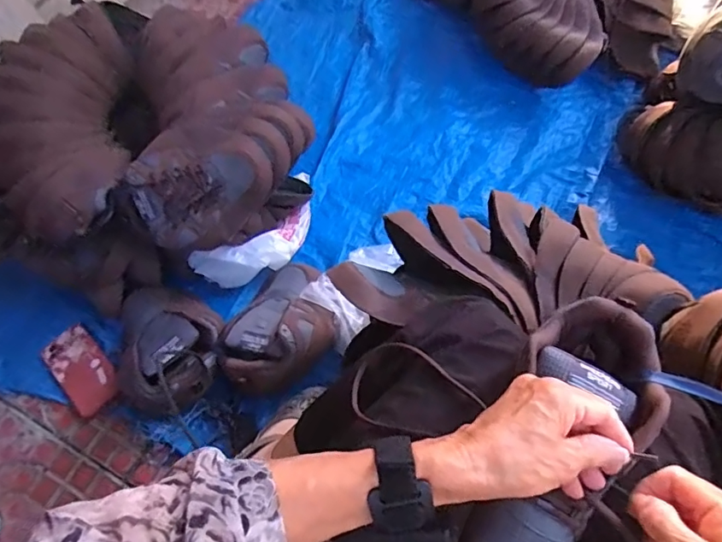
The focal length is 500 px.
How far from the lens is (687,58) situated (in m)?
0.865

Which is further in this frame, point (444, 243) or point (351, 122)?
point (351, 122)

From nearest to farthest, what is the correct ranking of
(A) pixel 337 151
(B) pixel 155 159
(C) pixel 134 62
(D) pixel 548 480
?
(D) pixel 548 480 < (B) pixel 155 159 < (C) pixel 134 62 < (A) pixel 337 151

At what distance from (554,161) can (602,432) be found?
2.635 ft

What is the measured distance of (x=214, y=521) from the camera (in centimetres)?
25.9

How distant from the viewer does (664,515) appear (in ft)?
0.970

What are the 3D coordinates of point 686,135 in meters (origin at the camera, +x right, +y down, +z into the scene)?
(0.569, -0.237, 0.857)

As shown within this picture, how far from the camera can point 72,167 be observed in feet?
2.781

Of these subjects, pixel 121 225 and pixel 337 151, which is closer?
pixel 121 225

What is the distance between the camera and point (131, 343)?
0.820m

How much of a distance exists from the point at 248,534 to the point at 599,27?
1136 millimetres

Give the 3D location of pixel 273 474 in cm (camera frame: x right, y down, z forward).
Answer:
(-4.8, 11.4, 27.8)

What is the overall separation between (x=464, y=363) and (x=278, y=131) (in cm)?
50.5

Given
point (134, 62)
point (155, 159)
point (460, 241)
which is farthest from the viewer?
point (134, 62)

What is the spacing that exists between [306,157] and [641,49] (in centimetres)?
79.3

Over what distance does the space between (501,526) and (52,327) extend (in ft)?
2.832

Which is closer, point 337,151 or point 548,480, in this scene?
point 548,480

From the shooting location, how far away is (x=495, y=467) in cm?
28.0

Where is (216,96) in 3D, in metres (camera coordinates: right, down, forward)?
(-0.235, -0.286, 0.814)

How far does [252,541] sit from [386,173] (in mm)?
834

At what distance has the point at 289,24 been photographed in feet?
4.288

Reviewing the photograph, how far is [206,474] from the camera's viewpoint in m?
0.271

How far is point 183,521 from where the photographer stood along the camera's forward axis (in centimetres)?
26.0
